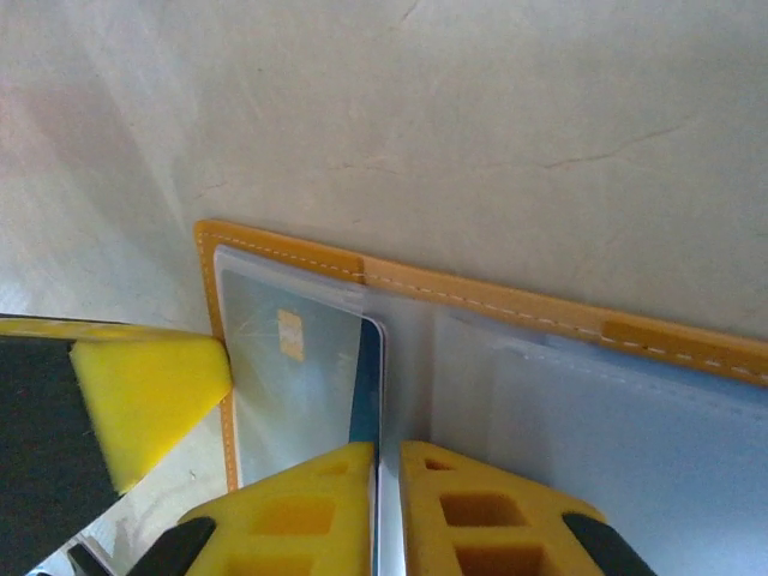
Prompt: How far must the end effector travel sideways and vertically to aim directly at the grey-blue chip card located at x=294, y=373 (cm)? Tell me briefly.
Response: Roughly 2.2 cm to the left and 0.2 cm up.

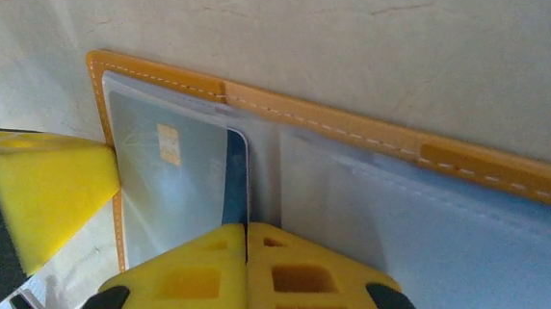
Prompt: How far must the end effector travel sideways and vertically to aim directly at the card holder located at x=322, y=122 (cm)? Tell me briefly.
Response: Roughly 1.4 cm to the right and 3.6 cm up.

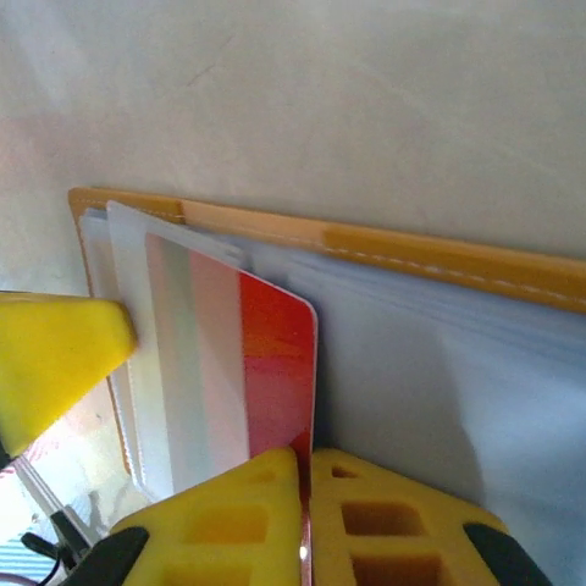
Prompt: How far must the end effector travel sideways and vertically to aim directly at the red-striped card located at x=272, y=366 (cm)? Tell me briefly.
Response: Roughly 0.6 cm to the left and 1.8 cm up.

